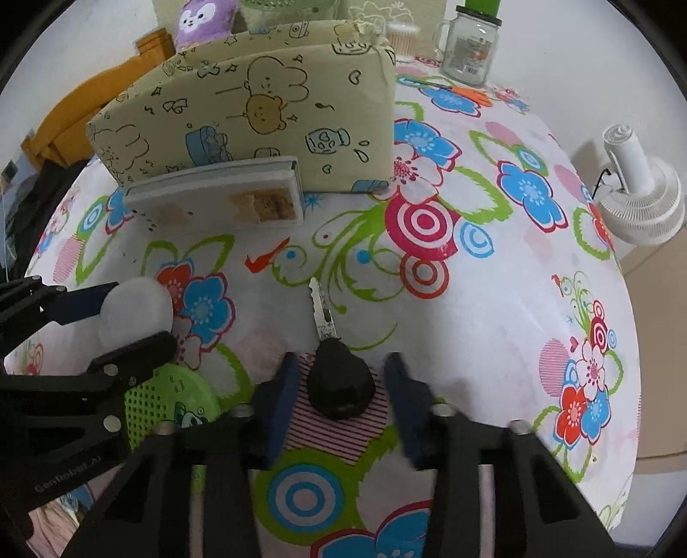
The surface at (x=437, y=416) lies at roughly 7.1 cm from the camera.
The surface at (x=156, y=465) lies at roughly 4.6 cm from the camera.
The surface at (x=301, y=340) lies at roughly 13.0 cm from the camera.
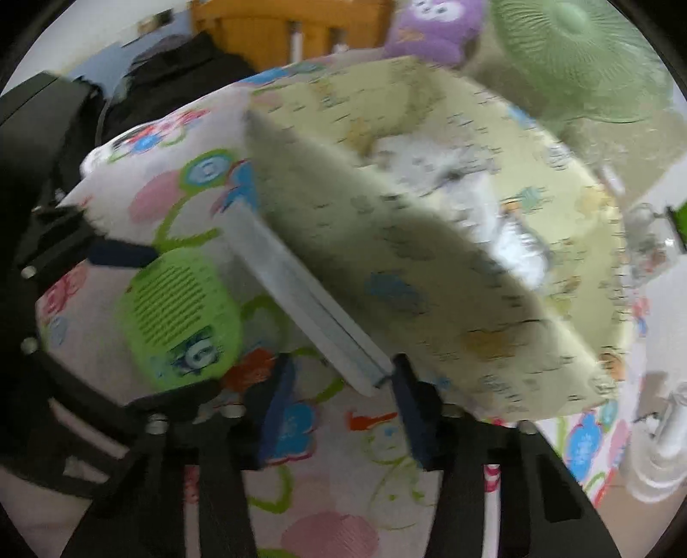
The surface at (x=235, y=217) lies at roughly 12.0 cm from the camera.
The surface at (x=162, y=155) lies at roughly 19.4 cm from the camera.
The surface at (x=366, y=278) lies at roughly 11.3 cm from the camera.
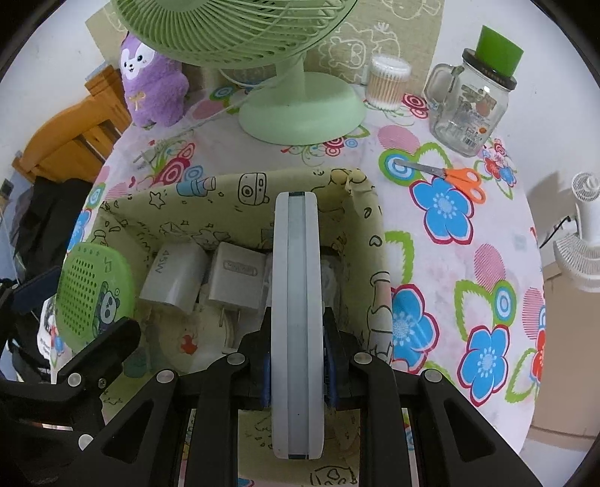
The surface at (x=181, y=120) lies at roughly 29.5 cm from the camera.
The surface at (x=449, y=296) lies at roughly 18.0 cm from the camera.
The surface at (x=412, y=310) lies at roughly 18.0 cm from the camera.
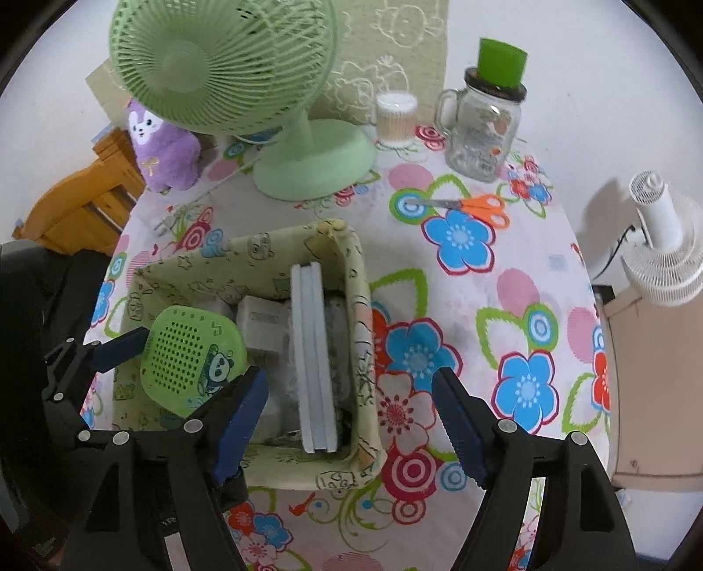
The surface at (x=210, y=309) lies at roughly 22.3 cm from the camera.
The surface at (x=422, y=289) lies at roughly 25.1 cm from the camera.
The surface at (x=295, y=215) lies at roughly 30.3 cm from the camera.
